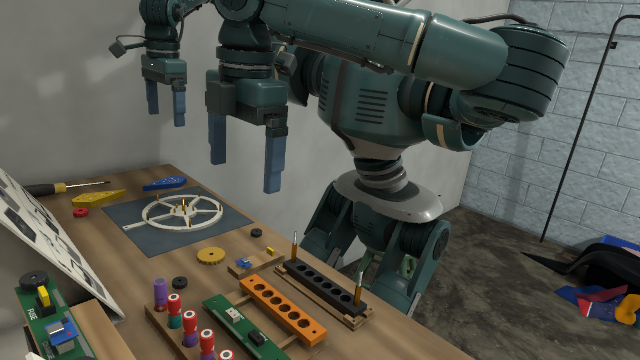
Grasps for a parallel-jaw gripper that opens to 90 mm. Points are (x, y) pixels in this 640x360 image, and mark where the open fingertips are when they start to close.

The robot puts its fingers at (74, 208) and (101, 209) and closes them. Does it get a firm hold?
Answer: No

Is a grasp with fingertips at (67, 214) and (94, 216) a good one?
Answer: Yes

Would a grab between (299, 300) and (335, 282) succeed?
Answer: Yes

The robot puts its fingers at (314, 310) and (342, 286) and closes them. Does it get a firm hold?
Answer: Yes

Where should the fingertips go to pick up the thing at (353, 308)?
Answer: [[354, 280], [373, 292]]

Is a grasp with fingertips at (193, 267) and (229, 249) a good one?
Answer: Yes

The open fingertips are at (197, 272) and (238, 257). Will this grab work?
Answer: No

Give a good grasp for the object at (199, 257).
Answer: [[190, 258], [231, 256]]

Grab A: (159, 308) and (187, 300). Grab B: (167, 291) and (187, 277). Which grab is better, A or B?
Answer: B

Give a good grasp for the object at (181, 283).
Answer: [[165, 287], [195, 283]]

